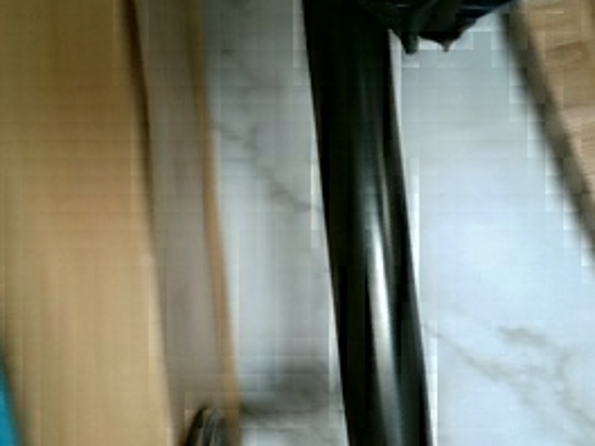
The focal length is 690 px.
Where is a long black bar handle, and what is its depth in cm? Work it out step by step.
Position in the image: (348, 39)
Edges: (325, 202), (404, 194)
Size in the image = √((404 - 325)² + (202 - 194)²) = 79 px
Real size ≈ 1.8 cm
Distance = focal length · real size / size in the image = 690 · 1.8 / 79 = 15.7 cm
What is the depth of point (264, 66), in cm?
26.2
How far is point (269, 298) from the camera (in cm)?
26.4
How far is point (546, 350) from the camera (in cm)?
26.0
